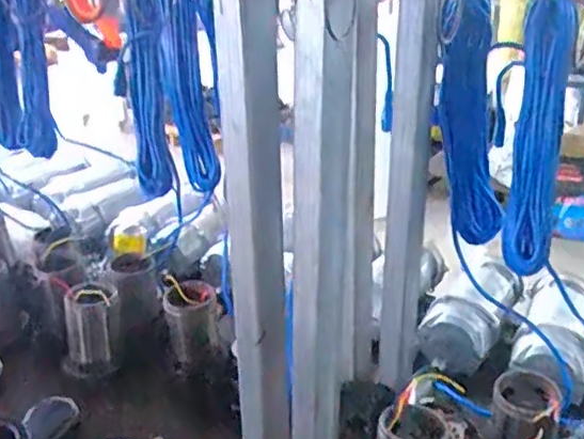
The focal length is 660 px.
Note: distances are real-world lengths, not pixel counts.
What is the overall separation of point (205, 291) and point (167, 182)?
0.773 ft

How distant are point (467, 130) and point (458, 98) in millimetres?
52

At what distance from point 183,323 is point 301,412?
421 millimetres

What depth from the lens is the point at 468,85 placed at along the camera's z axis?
0.889 metres

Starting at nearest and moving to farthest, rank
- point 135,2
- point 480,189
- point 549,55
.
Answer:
point 549,55, point 480,189, point 135,2

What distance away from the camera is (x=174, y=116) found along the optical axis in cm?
123.5

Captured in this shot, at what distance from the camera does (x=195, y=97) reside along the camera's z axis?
1.230m

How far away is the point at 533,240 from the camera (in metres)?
0.870

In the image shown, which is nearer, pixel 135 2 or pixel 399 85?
pixel 399 85

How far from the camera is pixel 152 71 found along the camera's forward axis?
3.877ft

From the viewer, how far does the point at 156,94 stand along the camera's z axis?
1.203m

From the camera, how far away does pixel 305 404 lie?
32.37 inches

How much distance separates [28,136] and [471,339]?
950 mm

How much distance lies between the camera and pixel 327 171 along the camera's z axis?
0.680m

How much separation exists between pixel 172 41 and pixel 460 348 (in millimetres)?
750

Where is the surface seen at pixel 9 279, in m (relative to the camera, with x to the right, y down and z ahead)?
(-0.547, 0.115, 1.294)

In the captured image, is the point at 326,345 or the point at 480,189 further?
the point at 480,189

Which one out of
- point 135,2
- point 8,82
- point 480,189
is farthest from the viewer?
point 8,82

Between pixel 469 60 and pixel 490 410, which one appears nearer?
pixel 469 60

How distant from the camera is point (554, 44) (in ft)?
2.567

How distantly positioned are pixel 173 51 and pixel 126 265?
450mm

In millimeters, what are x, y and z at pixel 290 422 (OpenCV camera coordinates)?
(-1, 251, 820)

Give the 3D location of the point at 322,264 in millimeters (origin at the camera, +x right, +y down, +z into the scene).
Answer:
(36, 52, 755)
